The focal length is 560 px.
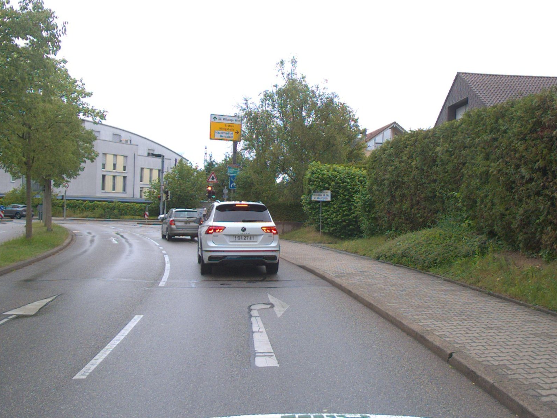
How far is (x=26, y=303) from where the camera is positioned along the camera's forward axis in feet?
30.3

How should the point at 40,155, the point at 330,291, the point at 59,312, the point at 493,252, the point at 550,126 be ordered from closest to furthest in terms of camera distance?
the point at 59,312 → the point at 550,126 → the point at 330,291 → the point at 493,252 → the point at 40,155

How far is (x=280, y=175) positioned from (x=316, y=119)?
4614 mm

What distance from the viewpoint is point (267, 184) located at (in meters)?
35.0

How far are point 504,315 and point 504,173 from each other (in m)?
3.89

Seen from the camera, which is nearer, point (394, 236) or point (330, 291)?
point (330, 291)

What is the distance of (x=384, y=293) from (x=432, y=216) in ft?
22.1

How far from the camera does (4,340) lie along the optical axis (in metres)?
6.68

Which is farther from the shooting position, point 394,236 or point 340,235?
point 340,235

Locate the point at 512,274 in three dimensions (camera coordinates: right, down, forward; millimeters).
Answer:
(4011, 1068, 9526)

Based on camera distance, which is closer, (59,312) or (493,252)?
(59,312)

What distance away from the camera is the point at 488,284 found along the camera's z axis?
9.68 meters

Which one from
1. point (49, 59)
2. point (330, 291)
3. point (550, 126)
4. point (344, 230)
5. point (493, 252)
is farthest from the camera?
point (344, 230)

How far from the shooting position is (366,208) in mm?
20190

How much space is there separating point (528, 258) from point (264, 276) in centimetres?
550

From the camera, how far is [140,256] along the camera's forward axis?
17939 millimetres

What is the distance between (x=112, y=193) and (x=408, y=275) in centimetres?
7186

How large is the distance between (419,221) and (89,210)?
60.1 meters

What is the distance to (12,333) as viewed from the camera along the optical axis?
22.9 feet

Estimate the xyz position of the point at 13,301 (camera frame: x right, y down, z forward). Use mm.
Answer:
(-4324, 1433, 9312)

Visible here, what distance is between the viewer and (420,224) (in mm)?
16672

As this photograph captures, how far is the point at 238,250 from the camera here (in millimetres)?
12137

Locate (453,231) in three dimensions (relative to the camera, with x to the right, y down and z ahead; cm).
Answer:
(408, 51, 1301)
